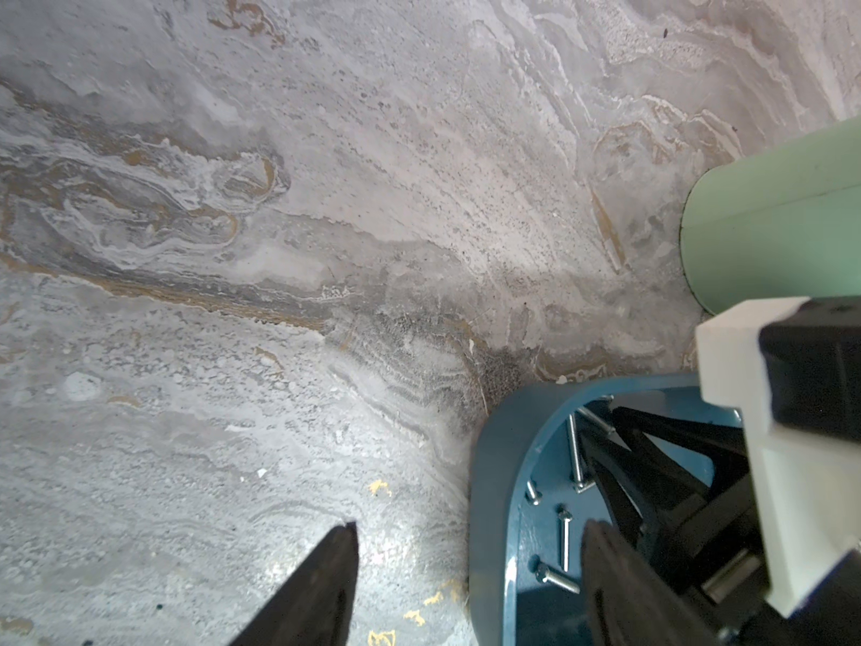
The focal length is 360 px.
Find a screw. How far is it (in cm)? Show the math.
Location: (563, 512)
Edges: (565, 508), (568, 570)
Span in the image = sqrt((568 - 565)^2 + (570 - 508)^2) = 62 px
Actual span: about 3.6 cm
Depth = focal length * actual span / span in the image = 360 * 3.6 / 62 = 20.9 cm
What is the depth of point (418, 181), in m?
0.178
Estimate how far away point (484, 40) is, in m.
0.187
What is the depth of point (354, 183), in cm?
16.7
